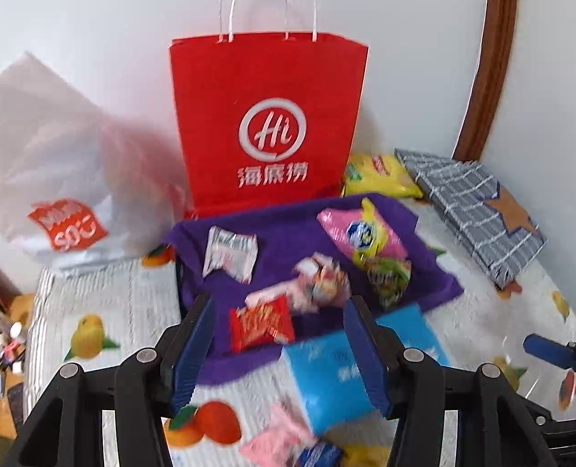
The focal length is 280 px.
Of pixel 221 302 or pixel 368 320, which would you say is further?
pixel 221 302

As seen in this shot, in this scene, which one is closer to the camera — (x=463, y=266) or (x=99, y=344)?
(x=99, y=344)

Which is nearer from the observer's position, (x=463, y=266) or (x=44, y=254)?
(x=44, y=254)

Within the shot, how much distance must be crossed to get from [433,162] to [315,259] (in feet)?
1.466

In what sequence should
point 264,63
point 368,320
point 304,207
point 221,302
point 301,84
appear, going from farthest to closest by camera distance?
point 304,207 > point 221,302 > point 301,84 > point 264,63 > point 368,320

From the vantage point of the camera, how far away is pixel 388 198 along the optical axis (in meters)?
0.437

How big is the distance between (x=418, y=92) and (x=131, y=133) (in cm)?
55.6

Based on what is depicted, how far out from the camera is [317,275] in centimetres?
28.1

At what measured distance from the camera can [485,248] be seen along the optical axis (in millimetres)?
373

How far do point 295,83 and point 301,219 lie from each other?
0.667 ft

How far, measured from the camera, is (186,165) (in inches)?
12.58

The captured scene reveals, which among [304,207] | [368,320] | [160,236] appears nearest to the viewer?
[368,320]

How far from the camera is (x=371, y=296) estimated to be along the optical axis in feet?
1.112

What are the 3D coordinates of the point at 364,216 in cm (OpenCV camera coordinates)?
(9.9, -2.2, 35.0)

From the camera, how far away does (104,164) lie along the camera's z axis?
243 millimetres

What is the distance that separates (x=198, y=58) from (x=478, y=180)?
62.0cm

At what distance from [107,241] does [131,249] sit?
0.040 metres

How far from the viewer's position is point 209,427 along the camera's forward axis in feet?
0.717

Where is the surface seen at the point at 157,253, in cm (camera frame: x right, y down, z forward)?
(-18.7, 2.9, 36.9)

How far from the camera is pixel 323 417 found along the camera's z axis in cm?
19.1

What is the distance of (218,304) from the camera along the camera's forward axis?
31.9 centimetres

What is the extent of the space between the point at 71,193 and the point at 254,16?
338 millimetres

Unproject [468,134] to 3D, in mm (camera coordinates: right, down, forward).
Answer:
(476, -255, 583)
